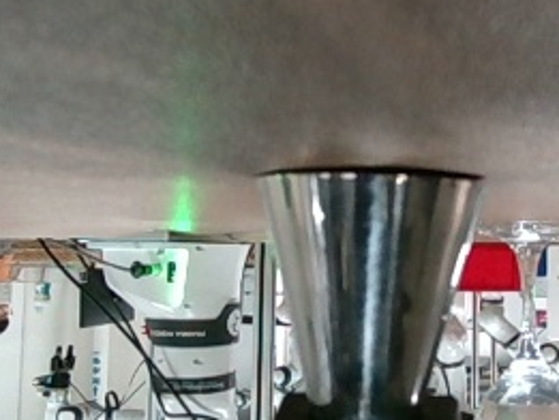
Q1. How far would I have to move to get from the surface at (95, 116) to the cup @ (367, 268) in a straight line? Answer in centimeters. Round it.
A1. 5 cm

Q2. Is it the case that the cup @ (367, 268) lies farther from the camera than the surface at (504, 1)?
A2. yes

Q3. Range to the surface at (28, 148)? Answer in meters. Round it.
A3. 0.13 m

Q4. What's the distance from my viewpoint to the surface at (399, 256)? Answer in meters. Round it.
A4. 0.13 m

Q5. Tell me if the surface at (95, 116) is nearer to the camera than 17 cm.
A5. yes

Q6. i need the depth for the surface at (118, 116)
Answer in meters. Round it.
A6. 0.10 m

